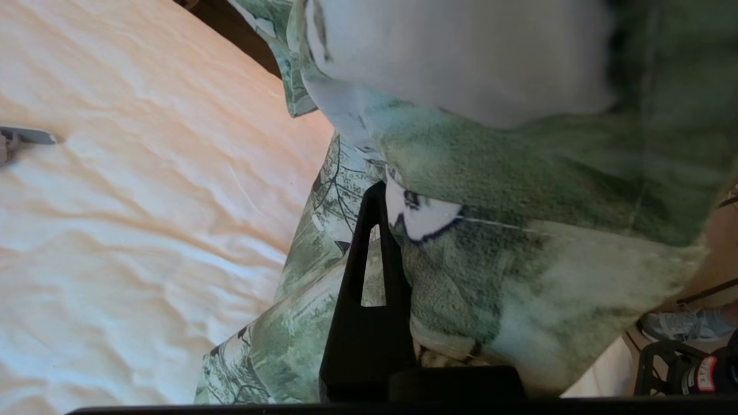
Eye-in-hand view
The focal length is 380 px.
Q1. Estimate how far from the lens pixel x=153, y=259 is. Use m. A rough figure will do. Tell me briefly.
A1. The depth of pixel x=153, y=259 is 0.42 m.

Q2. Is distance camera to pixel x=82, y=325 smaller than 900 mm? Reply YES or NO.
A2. YES

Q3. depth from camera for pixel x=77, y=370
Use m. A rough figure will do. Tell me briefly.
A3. The range from the camera to pixel x=77, y=370 is 0.35 m.

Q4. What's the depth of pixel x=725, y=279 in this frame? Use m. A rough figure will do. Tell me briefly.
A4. From the viewpoint of this photo, pixel x=725, y=279 is 1.41 m away.

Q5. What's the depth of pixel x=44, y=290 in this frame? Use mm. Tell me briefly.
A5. From where the picture was taken, pixel x=44, y=290 is about 382 mm away.

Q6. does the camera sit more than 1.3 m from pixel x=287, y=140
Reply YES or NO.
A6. NO

